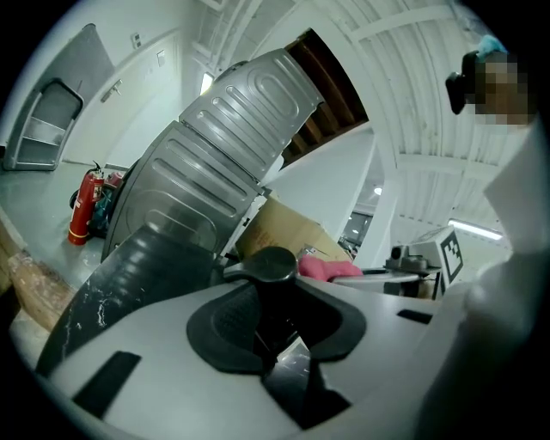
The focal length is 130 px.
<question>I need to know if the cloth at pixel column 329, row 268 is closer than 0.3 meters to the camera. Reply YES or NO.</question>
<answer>YES</answer>
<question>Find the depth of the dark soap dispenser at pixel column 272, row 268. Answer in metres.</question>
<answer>0.089 meters</answer>
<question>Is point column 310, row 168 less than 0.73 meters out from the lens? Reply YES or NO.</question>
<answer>NO</answer>
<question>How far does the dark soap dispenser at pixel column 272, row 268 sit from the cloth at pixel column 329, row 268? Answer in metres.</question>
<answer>0.083 meters</answer>
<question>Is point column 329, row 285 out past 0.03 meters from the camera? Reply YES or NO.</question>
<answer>YES</answer>
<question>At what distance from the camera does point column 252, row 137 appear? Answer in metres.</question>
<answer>0.549 meters</answer>
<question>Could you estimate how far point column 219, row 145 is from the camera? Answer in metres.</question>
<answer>0.485 meters</answer>
